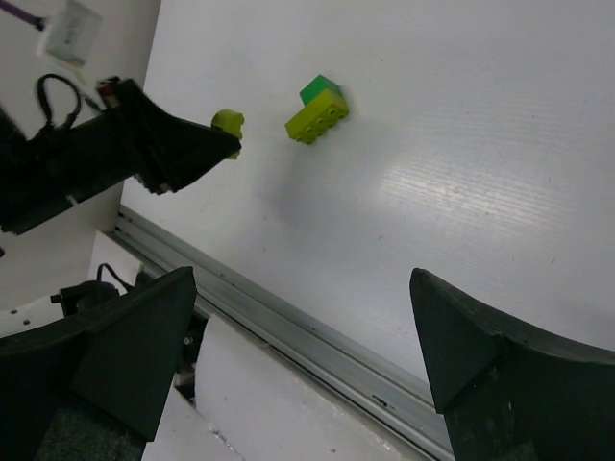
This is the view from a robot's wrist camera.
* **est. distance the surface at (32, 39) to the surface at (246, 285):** 54.7 cm.
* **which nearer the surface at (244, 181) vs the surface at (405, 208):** The surface at (405, 208).
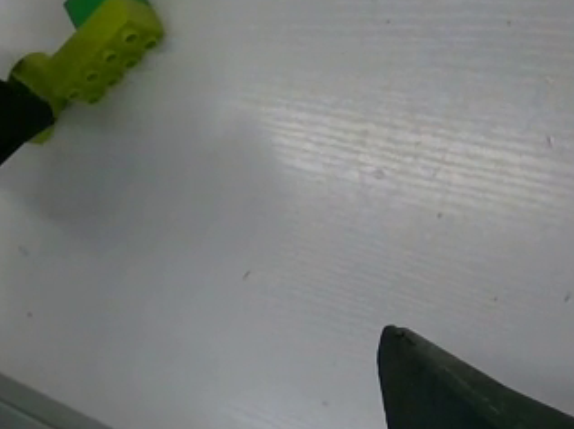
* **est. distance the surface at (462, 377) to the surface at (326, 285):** 22.4 cm.
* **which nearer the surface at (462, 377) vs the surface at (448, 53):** The surface at (462, 377).
